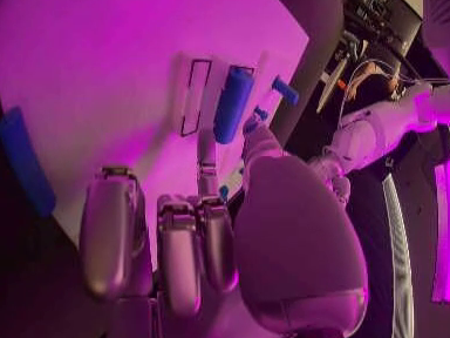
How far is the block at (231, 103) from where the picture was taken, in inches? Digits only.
5
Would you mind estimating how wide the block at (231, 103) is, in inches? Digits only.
1
